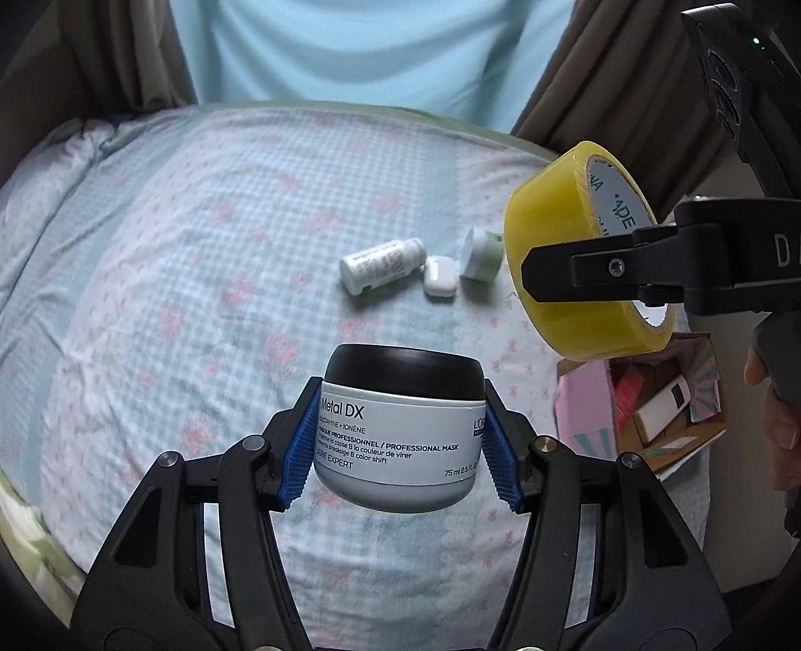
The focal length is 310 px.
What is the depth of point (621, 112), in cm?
53.9
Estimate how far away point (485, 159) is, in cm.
57.2
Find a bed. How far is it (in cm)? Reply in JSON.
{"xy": [199, 211], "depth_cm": 40.8}
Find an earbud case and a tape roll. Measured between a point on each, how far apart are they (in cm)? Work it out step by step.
Earbud case: at (439, 284), depth ≈ 39.6 cm
Tape roll: at (555, 212), depth ≈ 9.6 cm
Gap across the image ≈ 0.6 cm
Depth gap = 39.6 - 9.6 = 30.0 cm
Distance = √(gap across the image² + depth gap²) = √(0.6² + 30.0²) = 30.0 cm
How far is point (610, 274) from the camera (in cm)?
7.0
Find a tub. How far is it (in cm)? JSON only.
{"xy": [400, 430], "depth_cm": 7.3}
